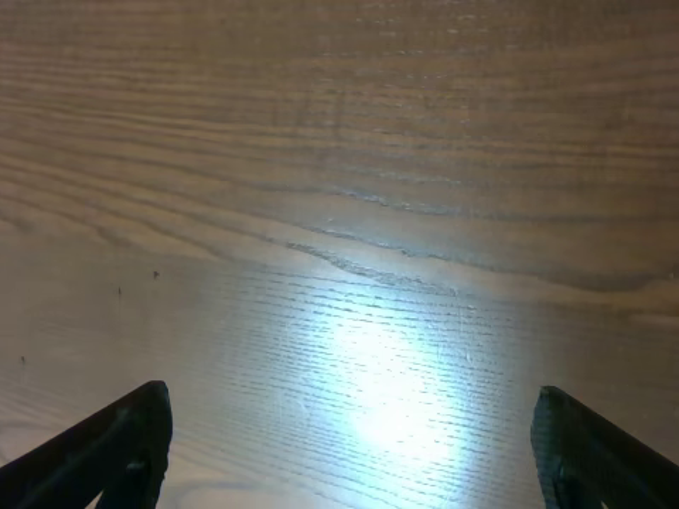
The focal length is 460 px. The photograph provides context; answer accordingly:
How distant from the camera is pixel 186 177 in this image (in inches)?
11.80

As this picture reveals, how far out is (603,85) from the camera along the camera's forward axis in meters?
0.214

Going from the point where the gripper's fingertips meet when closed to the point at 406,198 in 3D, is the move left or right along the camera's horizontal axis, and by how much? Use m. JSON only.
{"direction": "right", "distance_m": 0.036}

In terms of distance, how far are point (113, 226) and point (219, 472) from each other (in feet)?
0.674

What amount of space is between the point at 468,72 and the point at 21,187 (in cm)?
32.7

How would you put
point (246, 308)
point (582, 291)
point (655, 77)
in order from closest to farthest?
point (655, 77), point (582, 291), point (246, 308)

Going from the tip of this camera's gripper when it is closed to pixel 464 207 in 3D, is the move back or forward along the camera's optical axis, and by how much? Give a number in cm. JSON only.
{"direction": "forward", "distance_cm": 15.4}

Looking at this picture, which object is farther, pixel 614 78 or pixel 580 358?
pixel 580 358

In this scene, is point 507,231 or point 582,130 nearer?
point 582,130

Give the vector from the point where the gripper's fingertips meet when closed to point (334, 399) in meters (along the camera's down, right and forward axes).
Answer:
(0.063, -0.006, 0.215)

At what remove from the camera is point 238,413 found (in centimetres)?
34.0

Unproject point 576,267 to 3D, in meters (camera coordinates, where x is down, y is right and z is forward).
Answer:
(0.007, 0.126, 0.239)

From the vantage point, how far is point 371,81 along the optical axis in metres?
0.247

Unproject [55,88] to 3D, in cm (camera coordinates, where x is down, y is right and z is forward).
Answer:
(-11.3, -19.2, 31.3)

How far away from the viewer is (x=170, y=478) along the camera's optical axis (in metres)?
0.382

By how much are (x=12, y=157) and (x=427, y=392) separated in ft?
1.118

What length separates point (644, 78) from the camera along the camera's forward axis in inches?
8.18

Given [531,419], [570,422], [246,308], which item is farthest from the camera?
[246,308]

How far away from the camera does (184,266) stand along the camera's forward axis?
0.319m

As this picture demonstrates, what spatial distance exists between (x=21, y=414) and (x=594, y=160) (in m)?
0.498

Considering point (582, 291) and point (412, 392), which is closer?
point (582, 291)

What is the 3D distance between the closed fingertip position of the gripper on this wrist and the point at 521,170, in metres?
0.185

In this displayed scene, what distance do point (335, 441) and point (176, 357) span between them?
0.133 metres

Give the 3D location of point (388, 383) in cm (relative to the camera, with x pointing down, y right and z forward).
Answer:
(8.3, 3.2, 29.4)

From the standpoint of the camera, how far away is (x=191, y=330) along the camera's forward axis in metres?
0.332

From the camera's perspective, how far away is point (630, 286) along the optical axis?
233 millimetres

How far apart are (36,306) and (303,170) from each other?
0.264 meters
